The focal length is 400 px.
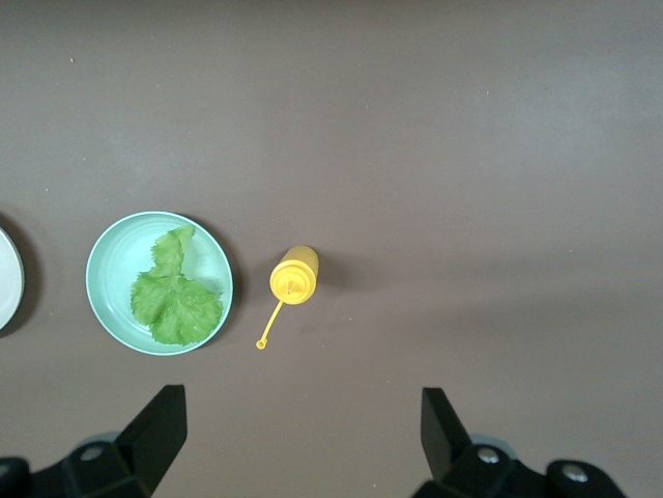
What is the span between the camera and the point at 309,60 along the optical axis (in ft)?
1.702

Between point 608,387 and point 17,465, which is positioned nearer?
point 17,465

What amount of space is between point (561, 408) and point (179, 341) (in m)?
0.562

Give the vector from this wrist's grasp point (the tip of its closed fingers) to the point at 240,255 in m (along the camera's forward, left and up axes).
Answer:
(0.394, 0.119, 0.053)

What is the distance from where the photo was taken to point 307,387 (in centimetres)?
58.5

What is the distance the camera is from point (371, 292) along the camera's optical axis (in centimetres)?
56.3

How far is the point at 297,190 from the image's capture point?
0.543 m

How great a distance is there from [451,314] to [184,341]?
1.232ft

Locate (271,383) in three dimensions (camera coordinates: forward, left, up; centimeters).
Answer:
(58.4, 9.1, -19.4)

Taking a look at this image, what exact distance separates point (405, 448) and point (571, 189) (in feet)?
1.445

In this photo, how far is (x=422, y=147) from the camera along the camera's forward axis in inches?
21.01

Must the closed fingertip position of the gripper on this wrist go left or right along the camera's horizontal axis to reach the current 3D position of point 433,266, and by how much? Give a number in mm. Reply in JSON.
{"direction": "right", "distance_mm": 149}

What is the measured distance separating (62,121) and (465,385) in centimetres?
66.9

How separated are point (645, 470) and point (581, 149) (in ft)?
1.606

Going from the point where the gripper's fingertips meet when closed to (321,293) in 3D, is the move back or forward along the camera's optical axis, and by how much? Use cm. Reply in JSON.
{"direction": "forward", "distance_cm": 40.0}

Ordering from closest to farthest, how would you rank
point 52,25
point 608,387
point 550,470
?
point 550,470, point 52,25, point 608,387

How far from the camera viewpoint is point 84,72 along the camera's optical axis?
52.3cm

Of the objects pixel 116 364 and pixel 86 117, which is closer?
pixel 86 117

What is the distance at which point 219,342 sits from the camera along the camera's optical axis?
0.576 metres

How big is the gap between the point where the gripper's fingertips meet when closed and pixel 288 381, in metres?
0.443

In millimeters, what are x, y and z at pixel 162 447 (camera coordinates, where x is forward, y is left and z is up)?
(129, 56, -64)

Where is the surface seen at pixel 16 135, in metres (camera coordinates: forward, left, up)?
(0.535, 0.429, 0.155)

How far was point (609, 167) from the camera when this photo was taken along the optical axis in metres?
0.535

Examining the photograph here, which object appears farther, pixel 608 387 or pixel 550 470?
pixel 608 387

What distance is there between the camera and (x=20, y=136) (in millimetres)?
536

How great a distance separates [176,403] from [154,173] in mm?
469

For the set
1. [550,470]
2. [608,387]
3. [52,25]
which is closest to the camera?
[550,470]
